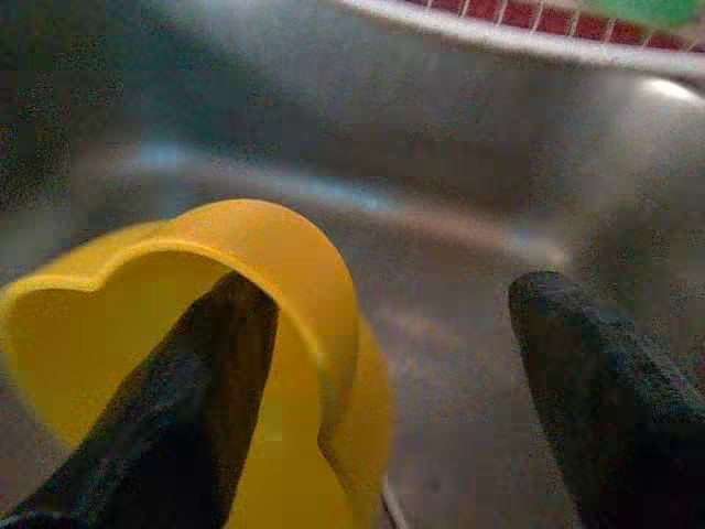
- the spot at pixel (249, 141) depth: 12in
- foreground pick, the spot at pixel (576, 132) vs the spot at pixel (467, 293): the spot at pixel (576, 132)
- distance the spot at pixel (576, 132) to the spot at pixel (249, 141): 8in
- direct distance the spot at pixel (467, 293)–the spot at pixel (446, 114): 5in
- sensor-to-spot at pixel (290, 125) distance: 11in
